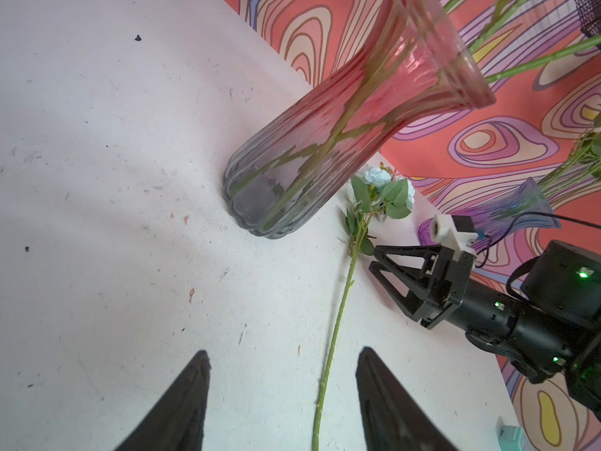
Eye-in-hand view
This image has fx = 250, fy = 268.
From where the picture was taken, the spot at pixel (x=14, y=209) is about 5.7 inches away.
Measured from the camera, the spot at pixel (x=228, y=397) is 7.7 inches away.
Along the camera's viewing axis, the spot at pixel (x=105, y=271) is 6.6 inches out.
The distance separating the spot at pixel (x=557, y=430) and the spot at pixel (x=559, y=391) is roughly 2.9 inches.
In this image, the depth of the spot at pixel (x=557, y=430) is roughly 23.5 inches.
